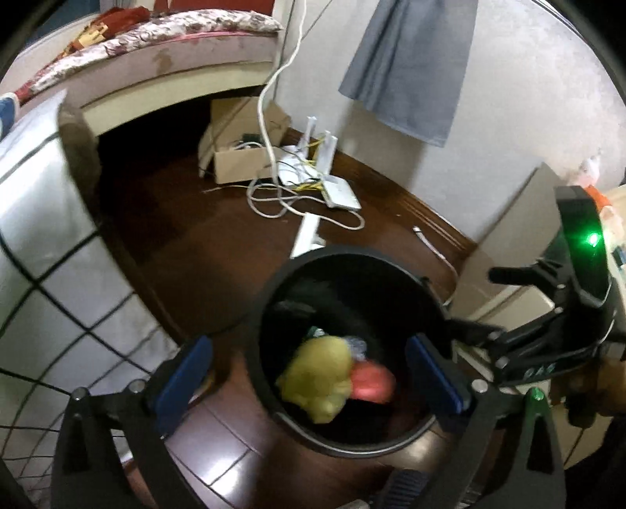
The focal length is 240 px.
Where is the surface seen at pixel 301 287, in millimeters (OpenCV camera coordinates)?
(-6, 27, 316)

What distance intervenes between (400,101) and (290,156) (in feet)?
1.522

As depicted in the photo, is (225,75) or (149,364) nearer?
(149,364)

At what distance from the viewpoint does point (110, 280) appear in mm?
74

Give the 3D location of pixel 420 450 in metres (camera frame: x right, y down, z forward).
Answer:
(0.237, 0.382, 0.348)

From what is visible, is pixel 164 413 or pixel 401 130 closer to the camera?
pixel 164 413

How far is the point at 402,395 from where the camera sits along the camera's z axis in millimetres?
282

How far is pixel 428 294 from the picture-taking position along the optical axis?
278mm

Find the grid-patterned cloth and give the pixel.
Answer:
[51,282]

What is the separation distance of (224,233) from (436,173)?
2.125 feet

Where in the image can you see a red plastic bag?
(370, 382)

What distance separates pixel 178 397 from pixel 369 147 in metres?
0.836

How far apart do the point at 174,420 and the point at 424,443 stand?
52.2 cm

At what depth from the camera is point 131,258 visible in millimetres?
392

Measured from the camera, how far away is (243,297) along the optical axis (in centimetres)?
49.3

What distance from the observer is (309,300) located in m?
0.361

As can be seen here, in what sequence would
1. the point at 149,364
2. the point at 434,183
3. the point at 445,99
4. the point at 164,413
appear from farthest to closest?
the point at 434,183 → the point at 445,99 → the point at 149,364 → the point at 164,413

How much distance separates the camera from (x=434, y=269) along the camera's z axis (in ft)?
2.141

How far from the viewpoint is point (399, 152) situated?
666mm
